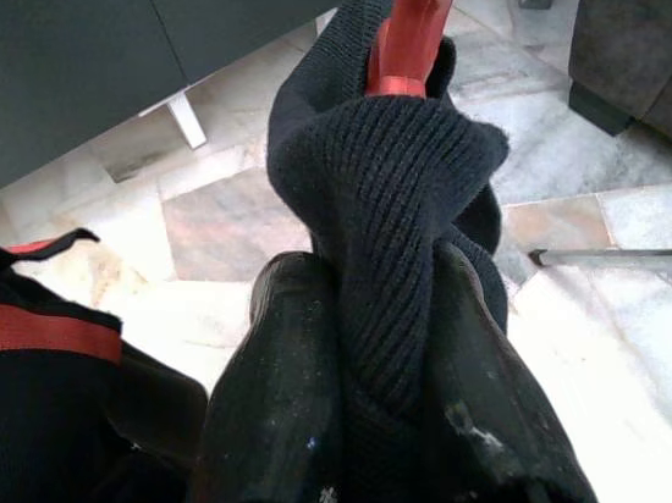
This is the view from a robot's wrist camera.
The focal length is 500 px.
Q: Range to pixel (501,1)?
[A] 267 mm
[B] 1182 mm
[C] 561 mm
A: B
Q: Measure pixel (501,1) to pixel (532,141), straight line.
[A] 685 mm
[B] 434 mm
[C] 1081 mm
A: B
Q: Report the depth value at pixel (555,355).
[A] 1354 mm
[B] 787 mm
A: B
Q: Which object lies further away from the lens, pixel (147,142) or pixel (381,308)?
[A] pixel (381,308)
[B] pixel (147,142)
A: B
